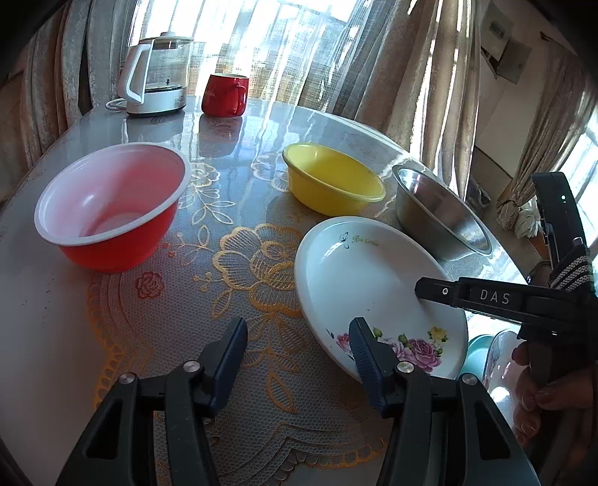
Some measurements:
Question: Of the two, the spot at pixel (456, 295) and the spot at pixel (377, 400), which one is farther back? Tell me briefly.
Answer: The spot at pixel (456, 295) is the more distant one.

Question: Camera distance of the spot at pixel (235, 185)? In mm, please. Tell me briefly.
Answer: 219 mm or so.

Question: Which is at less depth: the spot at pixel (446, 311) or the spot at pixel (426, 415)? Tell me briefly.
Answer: The spot at pixel (426, 415) is the nearer one.

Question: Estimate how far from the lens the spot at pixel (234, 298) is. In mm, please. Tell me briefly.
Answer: Somewhere near 139 mm.

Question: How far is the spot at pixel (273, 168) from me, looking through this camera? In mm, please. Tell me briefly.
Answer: It's 265 mm away.

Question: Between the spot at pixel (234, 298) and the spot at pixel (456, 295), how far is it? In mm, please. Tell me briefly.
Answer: Best guess: 154 mm.

